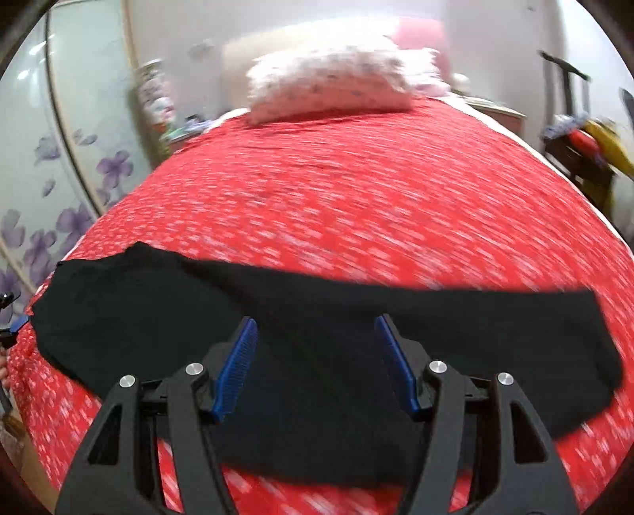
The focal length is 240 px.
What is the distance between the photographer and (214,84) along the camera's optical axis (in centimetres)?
136.6

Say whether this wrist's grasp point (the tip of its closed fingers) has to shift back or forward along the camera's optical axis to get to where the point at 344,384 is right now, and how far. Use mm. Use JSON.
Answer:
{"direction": "forward", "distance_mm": 35}

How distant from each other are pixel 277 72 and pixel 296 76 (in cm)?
10.8

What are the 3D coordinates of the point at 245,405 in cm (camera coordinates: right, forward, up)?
(-5.4, 16.0, -11.3)

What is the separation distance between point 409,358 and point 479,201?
35.4 centimetres

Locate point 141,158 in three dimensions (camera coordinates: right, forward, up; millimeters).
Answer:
(-1461, 1543, 836)

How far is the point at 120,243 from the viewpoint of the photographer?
0.417 m

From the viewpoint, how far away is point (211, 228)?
0.377m

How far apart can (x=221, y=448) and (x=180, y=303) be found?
17.3cm

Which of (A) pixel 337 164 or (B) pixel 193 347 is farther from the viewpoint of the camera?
(A) pixel 337 164

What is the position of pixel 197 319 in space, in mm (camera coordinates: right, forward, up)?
(-125, 231, -64)

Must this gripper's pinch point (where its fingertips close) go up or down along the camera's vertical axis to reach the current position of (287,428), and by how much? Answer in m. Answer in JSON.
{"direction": "down", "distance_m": 0.085}

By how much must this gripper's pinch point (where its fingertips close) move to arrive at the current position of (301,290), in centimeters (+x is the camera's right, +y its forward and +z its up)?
(-1.6, 11.6, 0.4)

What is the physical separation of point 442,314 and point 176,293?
0.294m

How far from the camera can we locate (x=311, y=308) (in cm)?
22.6

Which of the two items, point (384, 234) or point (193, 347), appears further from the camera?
point (384, 234)

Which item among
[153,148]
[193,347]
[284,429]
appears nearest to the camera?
[284,429]

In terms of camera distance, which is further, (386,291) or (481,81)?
(481,81)

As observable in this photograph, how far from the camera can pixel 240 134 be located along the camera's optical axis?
2.856ft

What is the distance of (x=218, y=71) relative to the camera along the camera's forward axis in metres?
1.298

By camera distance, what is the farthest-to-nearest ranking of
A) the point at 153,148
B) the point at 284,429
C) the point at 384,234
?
the point at 153,148
the point at 384,234
the point at 284,429

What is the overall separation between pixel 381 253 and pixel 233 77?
66.71 inches

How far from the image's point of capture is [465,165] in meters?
0.413

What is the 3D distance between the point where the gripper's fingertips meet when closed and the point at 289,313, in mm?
99

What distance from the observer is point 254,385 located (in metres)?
0.173

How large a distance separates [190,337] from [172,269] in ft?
0.398

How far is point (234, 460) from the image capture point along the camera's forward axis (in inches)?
5.03
